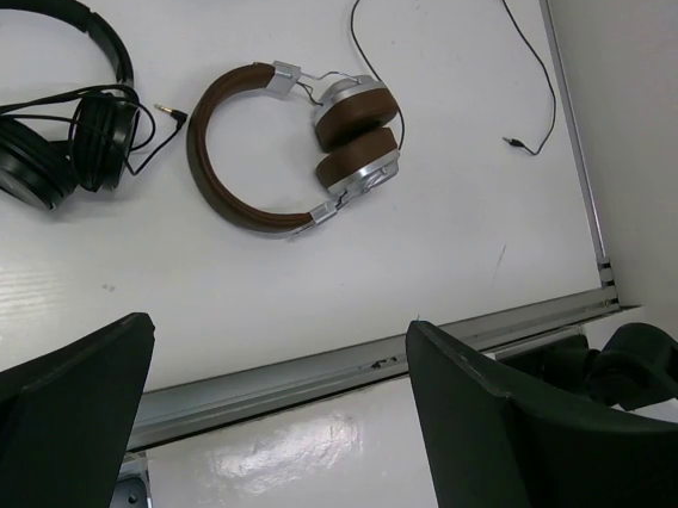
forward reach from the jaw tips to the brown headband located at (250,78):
31.6 centimetres.
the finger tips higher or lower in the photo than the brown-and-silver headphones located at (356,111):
Lower.
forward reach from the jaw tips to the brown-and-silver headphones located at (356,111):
30.1 centimetres.
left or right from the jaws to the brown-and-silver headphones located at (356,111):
Right.
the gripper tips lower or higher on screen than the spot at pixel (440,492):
Higher.
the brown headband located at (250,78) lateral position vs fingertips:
3.8 centimetres left.
